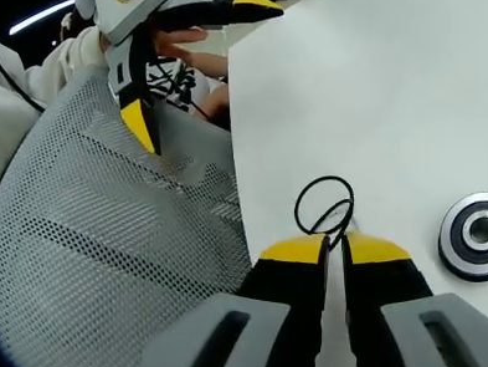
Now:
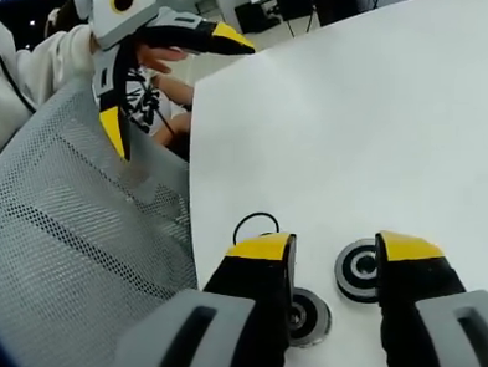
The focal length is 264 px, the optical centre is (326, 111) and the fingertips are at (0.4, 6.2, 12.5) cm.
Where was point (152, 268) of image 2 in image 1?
[198, 261]
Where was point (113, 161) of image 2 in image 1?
[144, 153]
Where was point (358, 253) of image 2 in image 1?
[472, 212]
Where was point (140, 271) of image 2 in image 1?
[186, 270]
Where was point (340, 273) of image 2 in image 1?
[447, 241]
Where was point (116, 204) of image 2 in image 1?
[153, 197]
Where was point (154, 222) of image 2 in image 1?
[202, 206]
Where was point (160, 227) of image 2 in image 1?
[209, 210]
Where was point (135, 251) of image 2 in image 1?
[179, 247]
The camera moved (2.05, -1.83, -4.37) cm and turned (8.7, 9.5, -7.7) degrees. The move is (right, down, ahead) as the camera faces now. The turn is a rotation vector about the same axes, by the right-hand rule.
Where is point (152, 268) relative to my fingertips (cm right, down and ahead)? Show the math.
In image 1: (198, 261)
Lens distortion: too large to triangulate
Depth: about 17.1 cm
Right of the camera: about -16.1 cm
Down from the camera: about 14.4 cm
From the fingertips = (right, down, depth) - fingertips = (-16.1, 14.4, 17.1) - (0.4, 6.2, 12.5) = (-16.5, 8.2, 4.6) cm
Would closing now pinch that exact spot? no
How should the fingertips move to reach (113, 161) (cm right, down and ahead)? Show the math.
In image 1: (144, 153)
Lens distortion: too large to triangulate
Depth: about 20.9 cm
Right of the camera: about -22.7 cm
Down from the camera: about 5.3 cm
From the fingertips = (right, down, depth) - fingertips = (-22.7, 5.3, 20.9) - (0.4, 6.2, 12.5) = (-23.1, -0.9, 8.4) cm
Would closing now pinch that exact spot? no
